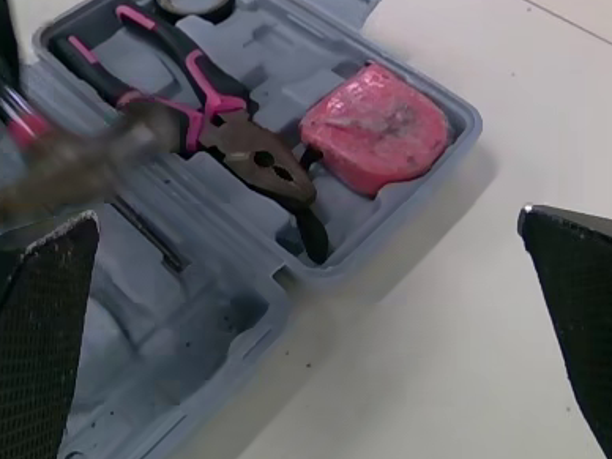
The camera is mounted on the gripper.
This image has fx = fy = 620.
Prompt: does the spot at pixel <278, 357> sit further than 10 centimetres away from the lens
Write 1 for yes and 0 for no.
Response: 1

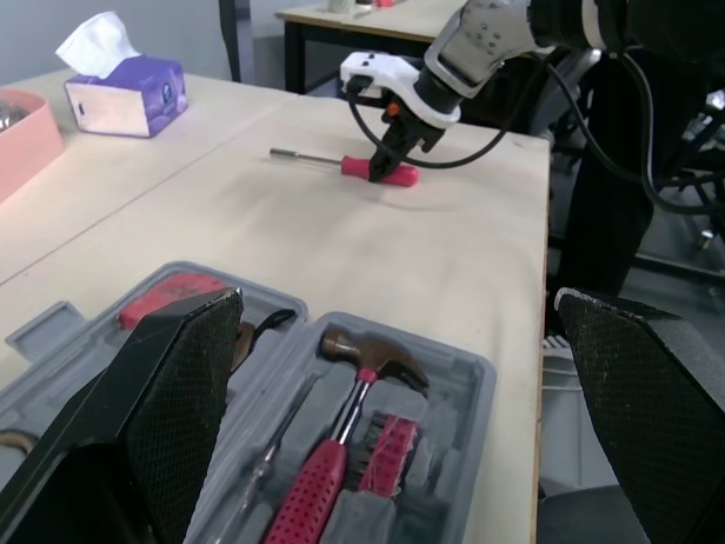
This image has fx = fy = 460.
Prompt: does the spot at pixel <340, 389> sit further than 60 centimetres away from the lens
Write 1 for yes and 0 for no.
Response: 0

